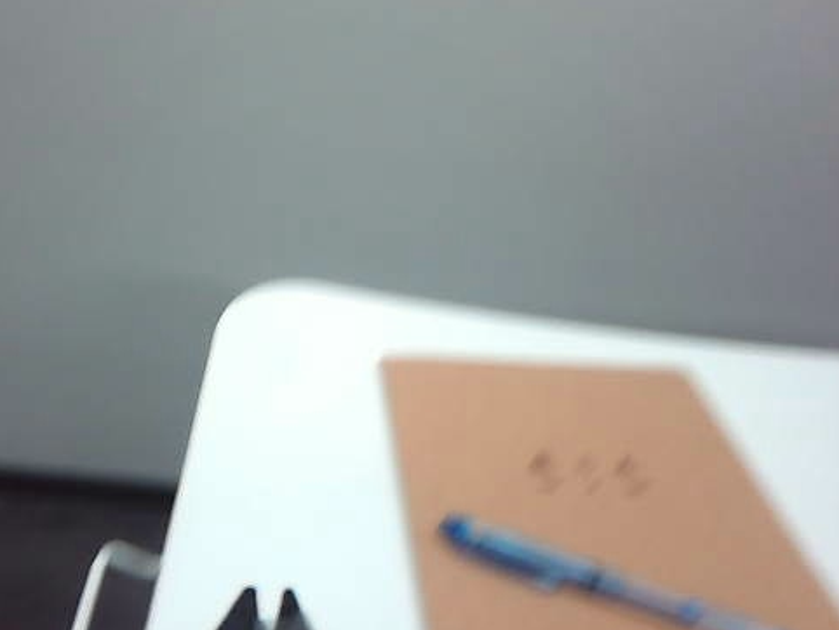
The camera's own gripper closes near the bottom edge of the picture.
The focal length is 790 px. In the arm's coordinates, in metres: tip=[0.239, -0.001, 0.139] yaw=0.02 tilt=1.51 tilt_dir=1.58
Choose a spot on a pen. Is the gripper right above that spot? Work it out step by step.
Pen: at (624, 587)
Spot straight below the gripper: below the picture
Error right in the picture ≈ 0.135 m
Error up in the picture ≈ 0.152 m
Picture right, in the arm's axes = (cos(yaw), sin(yaw)) = (cos(0.02), sin(0.02)) = (1.000, 0.020)
Picture up, in the arm's axes = (-sin(yaw), cos(yaw)) = (-0.020, 1.000)
Move = error right · picture right + error up · picture up = 0.135 · (1.000, 0.020) + 0.152 · (-0.020, 1.000) = (0.132, 0.155) m
New position = tip + move = (0.239, -0.001) + (0.132, 0.155) = (0.371, 0.154) m
Distance to move = √(0.132² + 0.155²) = 0.204 m
Lined up (within 0.02 m)? 0.204 ≥ 0.02, so no
